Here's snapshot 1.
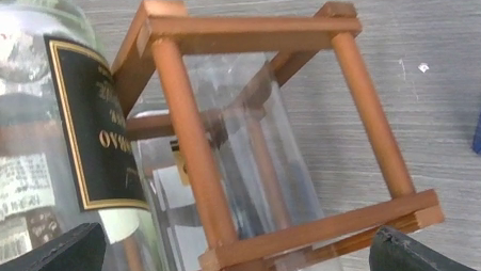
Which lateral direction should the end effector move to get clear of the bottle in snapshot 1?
right
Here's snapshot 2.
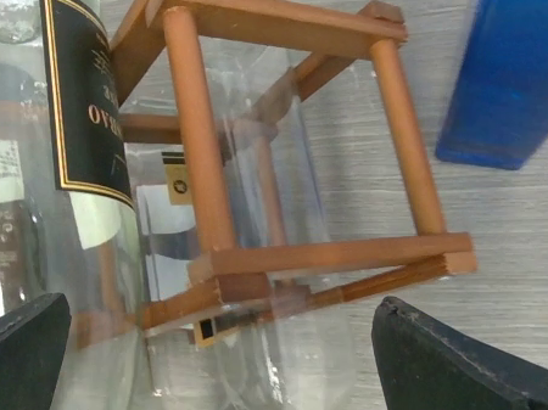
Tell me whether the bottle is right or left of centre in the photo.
left
